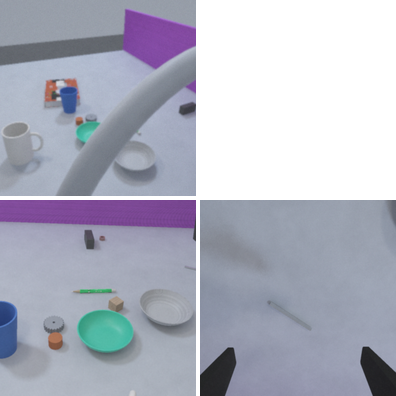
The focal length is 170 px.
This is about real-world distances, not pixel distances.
Question: Now find how far the spot at (311, 318) is from the spot at (381, 273).
Answer: The distance from the spot at (381, 273) to the spot at (311, 318) is 0.118 m.

Question: How far is it from the spot at (248, 380) over to the spot at (372, 326)?
Answer: In the real scene, the spot at (248, 380) and the spot at (372, 326) are separated by 0.239 m, point to point.

Question: How far is the spot at (219, 263) located from the spot at (223, 243)?
Answer: The distance separating the spot at (219, 263) and the spot at (223, 243) is roughly 0.027 m.

Question: Estimate depth: the spot at (311, 318).
Answer: Measured from the camera, the spot at (311, 318) is 0.264 m away.

Question: How far is the spot at (248, 380) from where the picture was taken?
Answer: The camera sees the spot at (248, 380) at a depth of 0.311 m.

